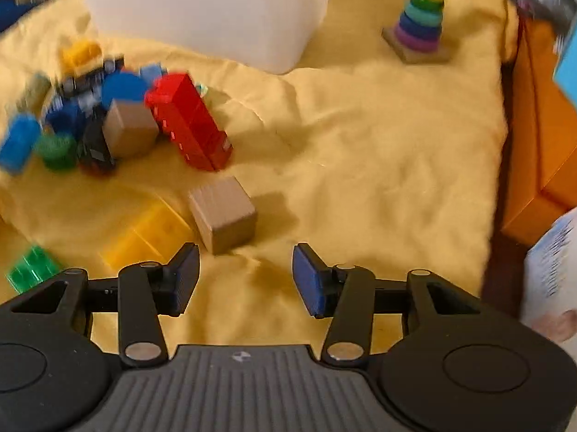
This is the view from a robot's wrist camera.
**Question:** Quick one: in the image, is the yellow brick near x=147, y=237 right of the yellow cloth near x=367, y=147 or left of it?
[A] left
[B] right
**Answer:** [A] left

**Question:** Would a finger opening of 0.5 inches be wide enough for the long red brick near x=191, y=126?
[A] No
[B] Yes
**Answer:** [A] No

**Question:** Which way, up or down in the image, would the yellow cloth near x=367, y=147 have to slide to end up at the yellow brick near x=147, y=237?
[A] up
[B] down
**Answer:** [B] down

